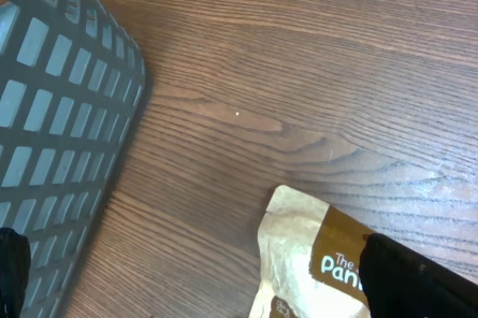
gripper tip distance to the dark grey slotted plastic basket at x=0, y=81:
0.137 m
